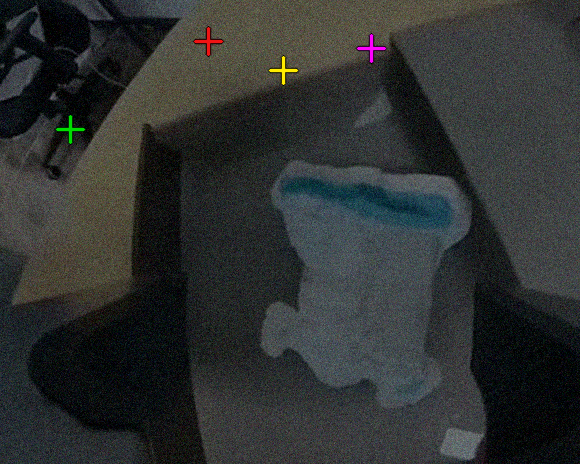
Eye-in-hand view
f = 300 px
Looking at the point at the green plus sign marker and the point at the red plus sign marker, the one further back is the point at the green plus sign marker.
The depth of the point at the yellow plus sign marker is 20 centimetres.
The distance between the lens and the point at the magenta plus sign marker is 19 centimetres.
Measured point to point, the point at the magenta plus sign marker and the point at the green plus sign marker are 197 centimetres apart.
